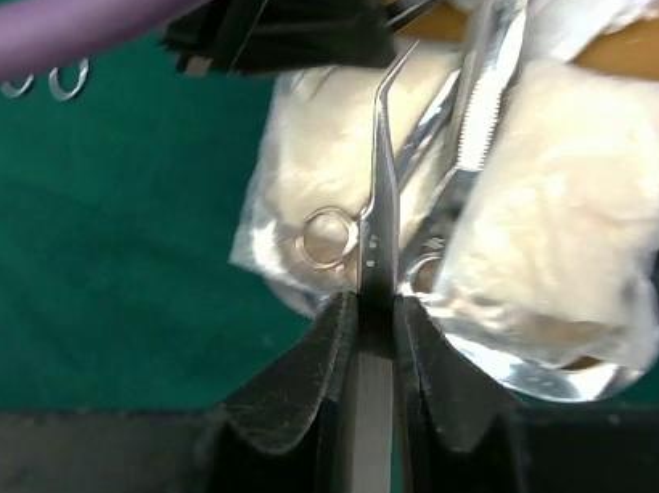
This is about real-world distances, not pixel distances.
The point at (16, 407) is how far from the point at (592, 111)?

Around 0.375 metres, point to point.

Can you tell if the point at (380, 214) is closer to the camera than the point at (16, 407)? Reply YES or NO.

YES

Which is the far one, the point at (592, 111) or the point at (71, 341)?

It's the point at (71, 341).

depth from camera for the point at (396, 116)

Approximately 0.278 metres.

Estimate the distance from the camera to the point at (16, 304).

0.408 metres from the camera.

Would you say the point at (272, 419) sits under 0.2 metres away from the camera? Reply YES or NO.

YES

